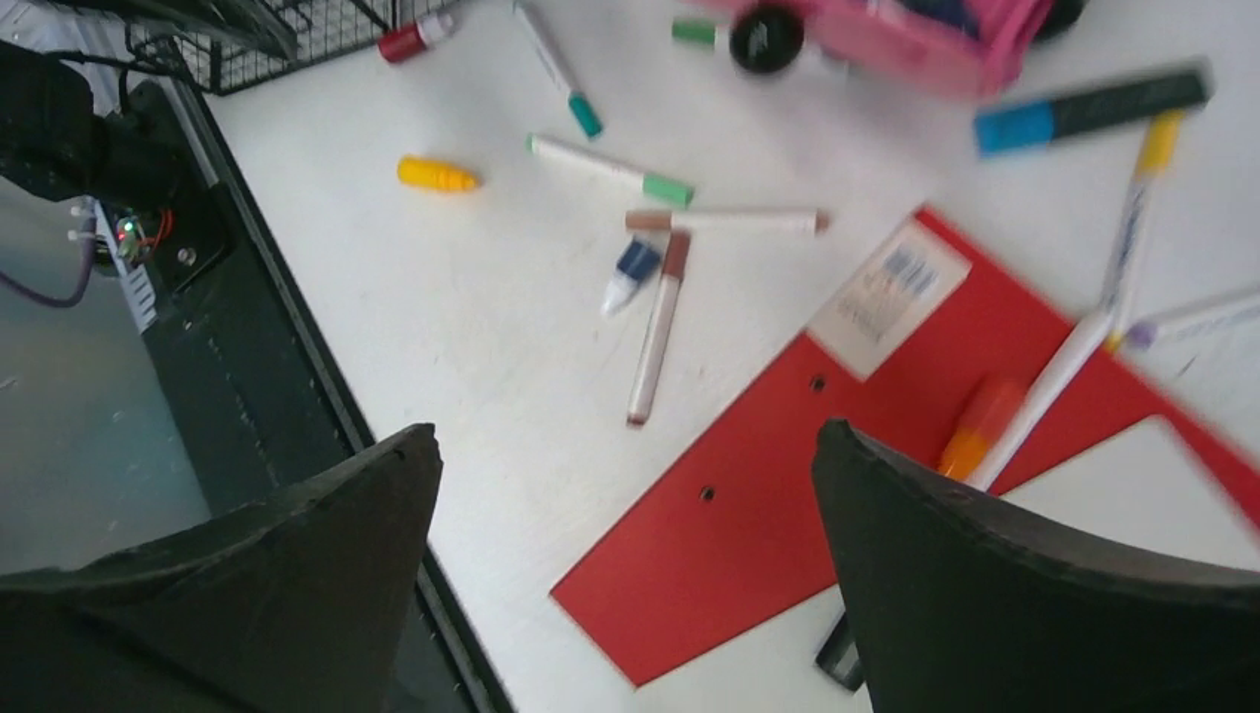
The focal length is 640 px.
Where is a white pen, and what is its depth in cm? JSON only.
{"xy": [679, 241], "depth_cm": 39.3}
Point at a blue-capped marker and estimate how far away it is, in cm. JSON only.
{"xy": [641, 259], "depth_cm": 38.8}
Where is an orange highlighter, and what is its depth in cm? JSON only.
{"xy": [994, 401], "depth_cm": 31.0}
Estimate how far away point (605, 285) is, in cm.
41.2
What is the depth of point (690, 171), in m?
0.40
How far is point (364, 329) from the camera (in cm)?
46.4
